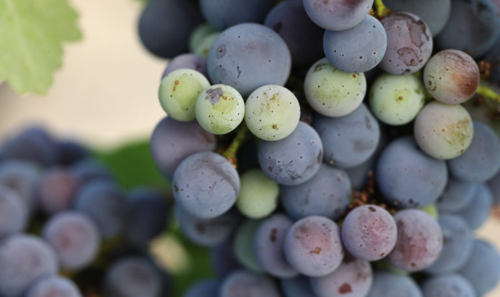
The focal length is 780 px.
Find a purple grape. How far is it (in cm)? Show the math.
Location: (318, 195)
Endpoints: (283, 206), (350, 185)
Size in pixels = sqrt((350 - 283)^2 + (206 - 185)^2) = 70 px
Actual size ≈ 1.3 cm
Depth = focal length * actual size / size in pixels = 780 * 1.3 / 70 = 14.5 cm
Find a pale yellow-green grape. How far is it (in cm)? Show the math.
Location: (333, 89)
Endpoints: (305, 80), (362, 98)
Size in pixels = sqrt((362 - 305)^2 + (98 - 80)^2) = 60 px
Actual size ≈ 1.0 cm
Depth = focal length * actual size / size in pixels = 780 * 1.0 / 60 = 13.0 cm
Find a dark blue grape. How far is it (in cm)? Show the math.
Location: (249, 58)
Endpoints: (207, 58), (290, 58)
Size in pixels = 290 - 207 = 83 px
Actual size ≈ 1.4 cm
Depth = focal length * actual size / size in pixels = 780 * 1.4 / 83 = 13.2 cm
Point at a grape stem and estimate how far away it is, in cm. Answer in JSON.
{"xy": [236, 144], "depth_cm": 14.1}
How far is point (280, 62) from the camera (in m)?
0.14
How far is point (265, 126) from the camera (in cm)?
13.1
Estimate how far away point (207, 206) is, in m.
0.14
